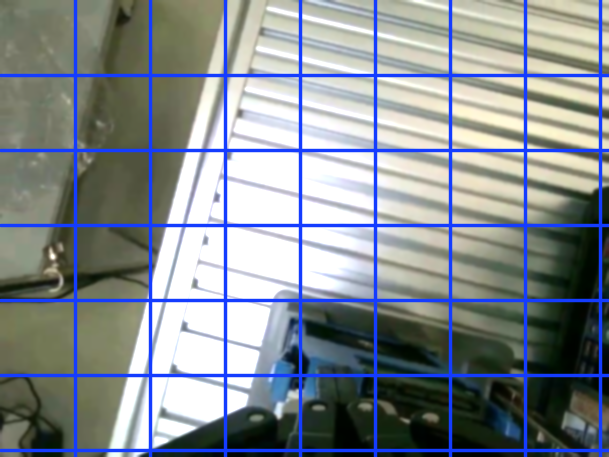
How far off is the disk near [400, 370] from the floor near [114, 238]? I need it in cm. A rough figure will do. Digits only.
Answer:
118
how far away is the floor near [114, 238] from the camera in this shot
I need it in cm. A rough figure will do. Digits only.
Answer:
118
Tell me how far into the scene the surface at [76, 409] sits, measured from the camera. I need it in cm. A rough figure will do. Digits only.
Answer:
116
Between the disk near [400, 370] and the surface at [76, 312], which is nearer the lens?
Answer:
disk near [400, 370]
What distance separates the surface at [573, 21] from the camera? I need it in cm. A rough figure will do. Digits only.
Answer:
34
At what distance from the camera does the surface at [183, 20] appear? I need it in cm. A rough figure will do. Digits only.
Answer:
121
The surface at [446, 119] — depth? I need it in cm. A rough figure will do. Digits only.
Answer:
34
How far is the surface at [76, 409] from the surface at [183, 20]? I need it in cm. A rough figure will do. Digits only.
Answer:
129
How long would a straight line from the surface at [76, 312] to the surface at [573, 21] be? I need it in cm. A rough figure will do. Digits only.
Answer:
136
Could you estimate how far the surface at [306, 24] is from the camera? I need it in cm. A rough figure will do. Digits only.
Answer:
35
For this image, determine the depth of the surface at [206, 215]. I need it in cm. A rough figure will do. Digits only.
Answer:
34
